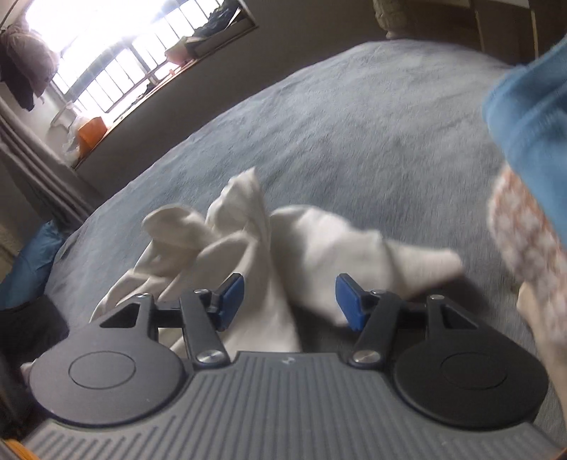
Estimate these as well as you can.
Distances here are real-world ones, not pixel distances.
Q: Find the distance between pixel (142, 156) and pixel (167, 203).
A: They're about 114.4 centimeters apart.
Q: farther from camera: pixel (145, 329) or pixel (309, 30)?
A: Pixel (309, 30) lies farther out.
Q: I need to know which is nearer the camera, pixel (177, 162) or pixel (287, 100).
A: Pixel (287, 100) is the nearer one.
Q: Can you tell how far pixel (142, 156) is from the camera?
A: Roughly 131.9 centimeters.
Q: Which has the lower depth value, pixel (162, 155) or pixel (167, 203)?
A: Pixel (167, 203) is the nearer one.
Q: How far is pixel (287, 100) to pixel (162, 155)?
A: Best guess: 113.3 centimeters.
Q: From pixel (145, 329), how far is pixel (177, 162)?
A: Around 54.4 centimeters.
